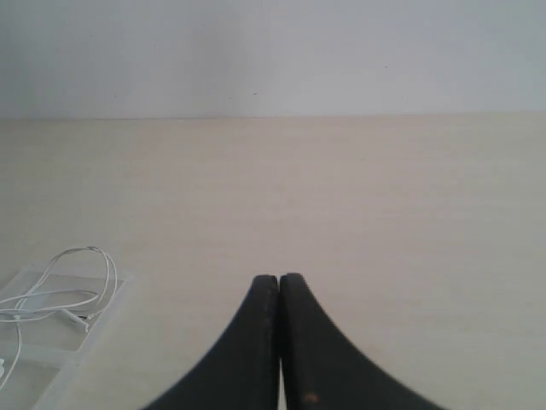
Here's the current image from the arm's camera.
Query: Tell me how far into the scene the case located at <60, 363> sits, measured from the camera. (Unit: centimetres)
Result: ~33 cm
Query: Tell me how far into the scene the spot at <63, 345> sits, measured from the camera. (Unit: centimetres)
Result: ~34 cm
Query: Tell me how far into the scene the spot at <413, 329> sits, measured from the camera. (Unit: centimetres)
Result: ~33 cm
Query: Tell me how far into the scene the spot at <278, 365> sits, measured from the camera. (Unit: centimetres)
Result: ~10 cm
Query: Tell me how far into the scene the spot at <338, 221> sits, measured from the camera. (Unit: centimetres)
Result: ~46 cm
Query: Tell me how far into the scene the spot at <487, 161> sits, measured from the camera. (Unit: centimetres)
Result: ~55 cm
